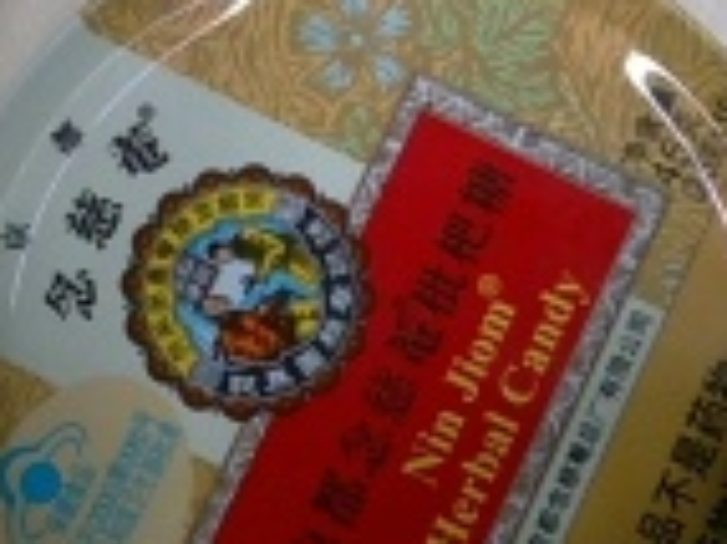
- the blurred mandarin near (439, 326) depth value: Not in view
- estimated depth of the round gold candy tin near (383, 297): 7.9 centimetres
